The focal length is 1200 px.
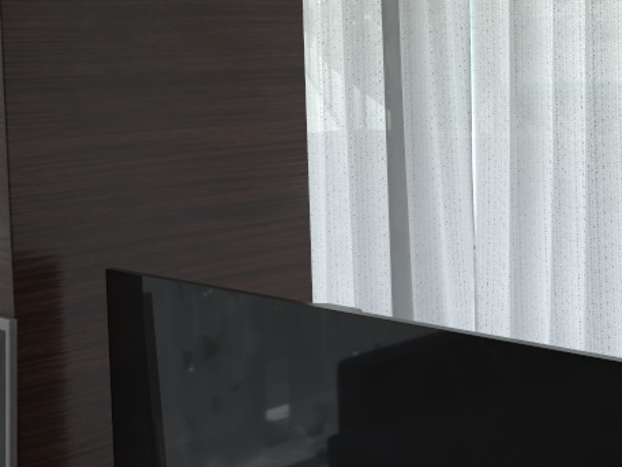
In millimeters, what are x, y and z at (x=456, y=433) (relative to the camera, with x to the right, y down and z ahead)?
(208, 284, 1756)

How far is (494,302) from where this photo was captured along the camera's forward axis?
342 cm

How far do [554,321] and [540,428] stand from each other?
1638 millimetres

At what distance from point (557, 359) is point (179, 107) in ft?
3.98

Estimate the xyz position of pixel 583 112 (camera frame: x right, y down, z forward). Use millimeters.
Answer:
(716, -318, 3160)

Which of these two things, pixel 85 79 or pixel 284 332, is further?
pixel 85 79

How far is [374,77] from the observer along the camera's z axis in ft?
12.0

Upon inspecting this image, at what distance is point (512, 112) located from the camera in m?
3.20

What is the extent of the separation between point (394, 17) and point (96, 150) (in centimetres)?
139

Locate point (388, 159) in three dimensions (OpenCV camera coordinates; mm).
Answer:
(231, -224, 3605)

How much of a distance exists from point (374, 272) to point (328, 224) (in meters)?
0.23

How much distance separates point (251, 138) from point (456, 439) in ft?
3.73

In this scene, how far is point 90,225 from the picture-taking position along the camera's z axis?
2.44 m

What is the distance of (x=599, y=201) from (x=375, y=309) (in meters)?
0.91

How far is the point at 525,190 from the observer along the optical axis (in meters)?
3.24

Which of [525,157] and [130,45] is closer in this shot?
[130,45]

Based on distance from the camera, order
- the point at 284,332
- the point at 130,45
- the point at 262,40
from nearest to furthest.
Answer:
the point at 284,332
the point at 130,45
the point at 262,40

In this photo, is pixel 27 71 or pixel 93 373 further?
pixel 93 373

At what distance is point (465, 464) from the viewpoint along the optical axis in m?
1.75

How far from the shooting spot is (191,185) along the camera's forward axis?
261 cm

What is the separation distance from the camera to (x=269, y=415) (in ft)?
6.73

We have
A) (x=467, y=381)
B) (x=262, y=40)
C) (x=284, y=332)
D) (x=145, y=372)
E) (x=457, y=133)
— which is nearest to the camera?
(x=467, y=381)

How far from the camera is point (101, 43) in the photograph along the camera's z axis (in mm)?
2415
